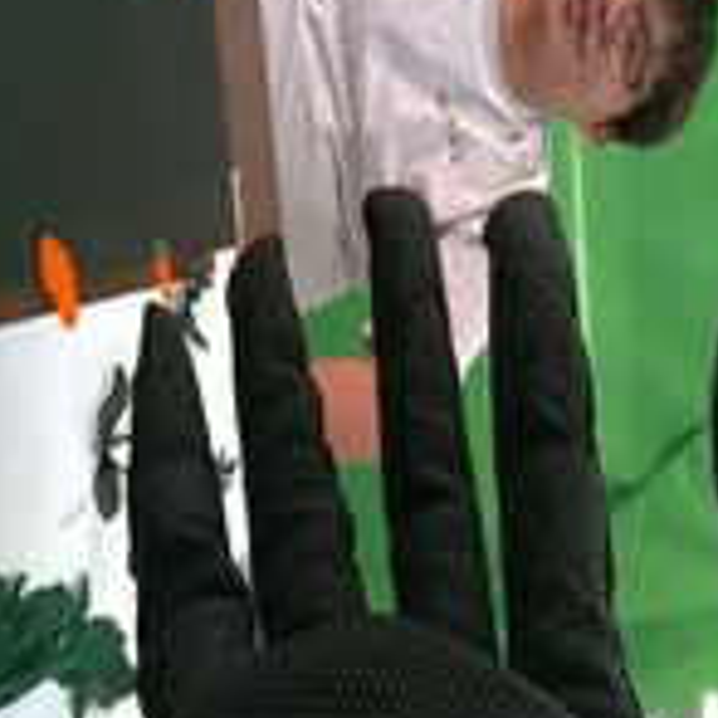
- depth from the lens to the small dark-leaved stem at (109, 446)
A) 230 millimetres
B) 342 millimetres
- A
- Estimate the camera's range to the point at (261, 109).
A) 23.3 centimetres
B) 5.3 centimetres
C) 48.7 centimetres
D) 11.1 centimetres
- C
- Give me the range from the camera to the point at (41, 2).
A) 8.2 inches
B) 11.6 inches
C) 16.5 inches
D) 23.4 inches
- A
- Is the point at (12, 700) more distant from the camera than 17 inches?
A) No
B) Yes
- A
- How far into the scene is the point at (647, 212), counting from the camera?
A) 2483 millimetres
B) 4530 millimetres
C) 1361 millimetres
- C
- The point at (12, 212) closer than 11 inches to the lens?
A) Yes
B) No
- A
